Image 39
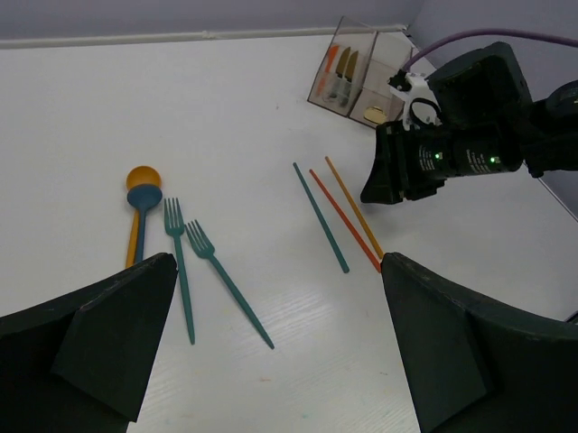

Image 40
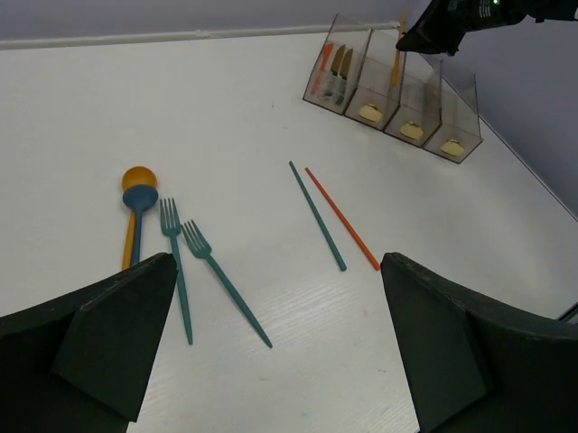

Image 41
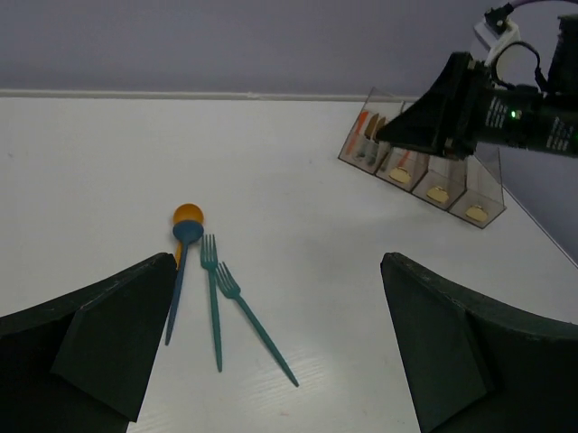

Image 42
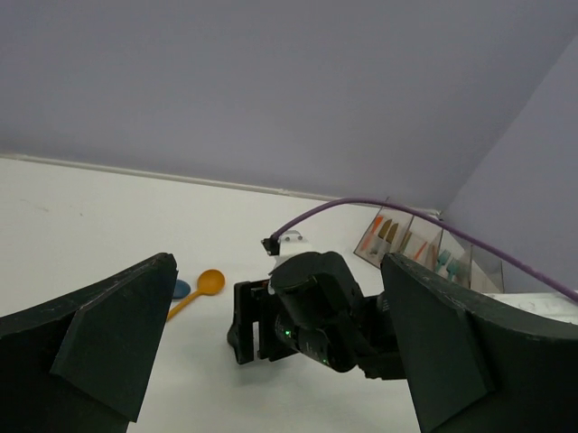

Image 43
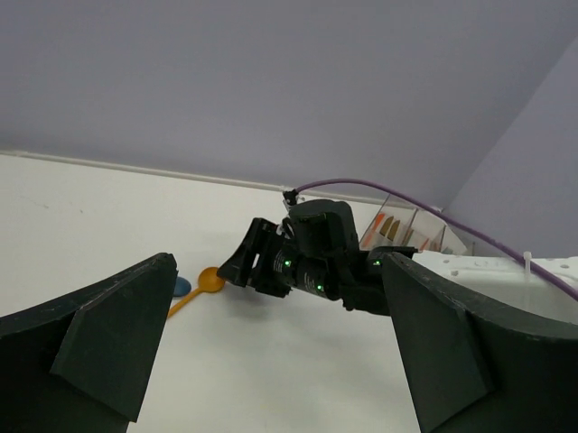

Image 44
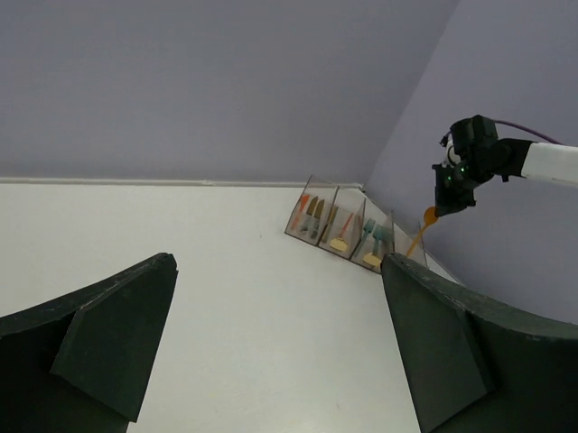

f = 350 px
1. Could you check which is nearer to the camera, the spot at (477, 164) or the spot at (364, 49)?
the spot at (477, 164)
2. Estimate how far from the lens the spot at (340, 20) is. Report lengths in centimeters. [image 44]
roughly 77.9 centimetres
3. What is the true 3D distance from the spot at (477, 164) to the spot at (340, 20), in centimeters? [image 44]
roughly 44.3 centimetres
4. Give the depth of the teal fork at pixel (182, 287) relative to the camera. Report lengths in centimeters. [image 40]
roughly 39.7 centimetres
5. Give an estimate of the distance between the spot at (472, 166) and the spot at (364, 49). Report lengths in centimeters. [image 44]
roughly 42.3 centimetres
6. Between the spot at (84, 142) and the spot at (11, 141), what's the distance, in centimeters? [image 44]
roughly 11.6 centimetres
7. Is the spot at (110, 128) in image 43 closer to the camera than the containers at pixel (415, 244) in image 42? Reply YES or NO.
YES
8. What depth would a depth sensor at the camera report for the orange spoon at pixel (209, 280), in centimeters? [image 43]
roughly 55.5 centimetres
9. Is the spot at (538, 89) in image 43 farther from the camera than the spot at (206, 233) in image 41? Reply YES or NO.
YES
